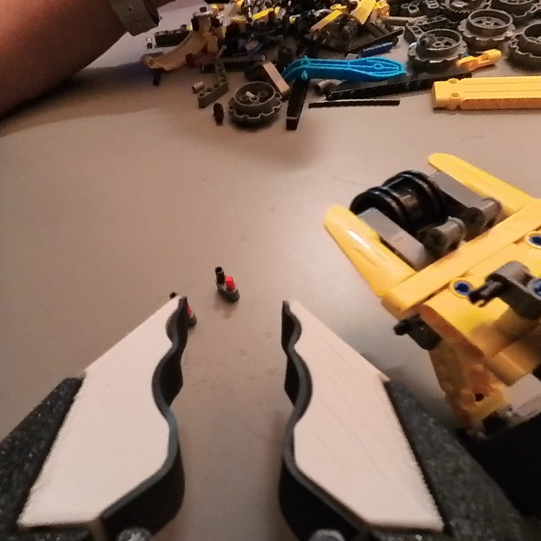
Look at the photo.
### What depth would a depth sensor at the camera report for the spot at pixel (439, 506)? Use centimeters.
approximately 6.1 centimetres

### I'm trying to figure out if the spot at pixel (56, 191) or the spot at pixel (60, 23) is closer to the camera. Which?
the spot at pixel (56, 191)

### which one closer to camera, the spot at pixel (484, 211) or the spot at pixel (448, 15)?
the spot at pixel (484, 211)

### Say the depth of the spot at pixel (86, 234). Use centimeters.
approximately 24.4 centimetres

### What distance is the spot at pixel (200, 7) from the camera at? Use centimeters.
approximately 43.4 centimetres

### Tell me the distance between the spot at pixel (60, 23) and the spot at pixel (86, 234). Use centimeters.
approximately 19.0 centimetres

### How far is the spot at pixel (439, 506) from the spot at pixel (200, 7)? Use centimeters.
approximately 49.0 centimetres

